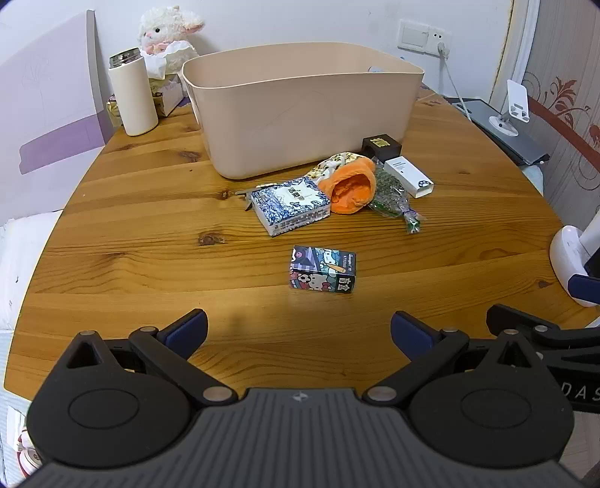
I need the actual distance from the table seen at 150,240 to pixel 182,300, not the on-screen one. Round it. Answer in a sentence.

The distance is about 8 cm.

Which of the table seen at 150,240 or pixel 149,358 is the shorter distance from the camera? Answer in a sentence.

Pixel 149,358 sits closer.

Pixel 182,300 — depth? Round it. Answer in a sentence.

It's about 21 cm away.

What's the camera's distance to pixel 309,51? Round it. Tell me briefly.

Maybe 39 cm.

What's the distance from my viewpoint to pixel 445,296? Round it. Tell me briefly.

22 cm or so.

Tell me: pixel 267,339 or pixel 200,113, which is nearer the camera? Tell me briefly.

pixel 267,339

